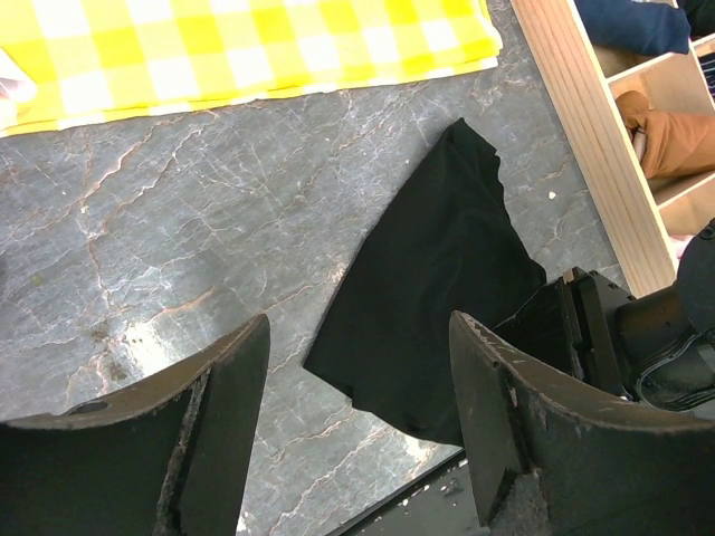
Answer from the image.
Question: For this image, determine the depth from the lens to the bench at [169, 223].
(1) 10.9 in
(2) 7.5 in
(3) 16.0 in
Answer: (1)

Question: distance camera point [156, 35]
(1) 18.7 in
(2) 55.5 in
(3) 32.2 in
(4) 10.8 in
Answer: (4)

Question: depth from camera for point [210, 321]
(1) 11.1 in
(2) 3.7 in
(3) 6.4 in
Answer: (1)

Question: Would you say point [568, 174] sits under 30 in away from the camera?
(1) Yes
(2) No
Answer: (1)

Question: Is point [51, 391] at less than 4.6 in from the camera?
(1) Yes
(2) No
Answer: (2)

